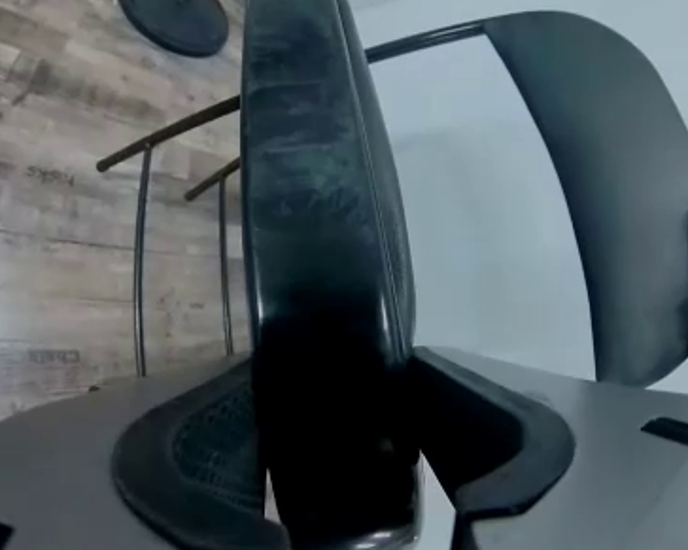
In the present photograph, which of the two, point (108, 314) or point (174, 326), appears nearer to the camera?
point (108, 314)

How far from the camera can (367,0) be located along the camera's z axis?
2.162ft

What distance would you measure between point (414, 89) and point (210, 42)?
2.279 ft

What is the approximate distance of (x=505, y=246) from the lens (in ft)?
1.631

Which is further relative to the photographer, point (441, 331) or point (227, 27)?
point (227, 27)

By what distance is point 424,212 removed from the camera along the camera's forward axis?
23.13 inches

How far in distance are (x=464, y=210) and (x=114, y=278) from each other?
0.735 meters

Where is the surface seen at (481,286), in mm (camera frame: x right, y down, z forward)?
(261, 28, 528)

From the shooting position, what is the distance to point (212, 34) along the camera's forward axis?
0.685 meters

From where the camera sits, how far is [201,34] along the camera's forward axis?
2.130 feet

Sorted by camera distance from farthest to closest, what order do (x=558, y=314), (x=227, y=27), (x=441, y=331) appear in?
(x=227, y=27) → (x=441, y=331) → (x=558, y=314)

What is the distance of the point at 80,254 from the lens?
0.455 meters

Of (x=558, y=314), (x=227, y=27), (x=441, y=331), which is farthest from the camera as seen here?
(x=227, y=27)

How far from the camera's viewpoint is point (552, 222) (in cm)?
44.8

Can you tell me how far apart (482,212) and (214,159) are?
2.340 feet

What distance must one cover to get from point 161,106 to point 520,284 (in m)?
0.942

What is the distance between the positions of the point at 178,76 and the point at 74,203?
1.584ft

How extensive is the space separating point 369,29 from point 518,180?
64.0 centimetres

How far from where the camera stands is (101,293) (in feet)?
1.599

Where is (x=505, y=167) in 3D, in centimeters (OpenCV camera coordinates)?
(31.9, -19.8, 48.9)

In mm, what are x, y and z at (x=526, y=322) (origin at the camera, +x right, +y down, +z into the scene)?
(328, 97, 482)

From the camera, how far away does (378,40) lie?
63.8 cm

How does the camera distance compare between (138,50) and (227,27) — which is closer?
(138,50)
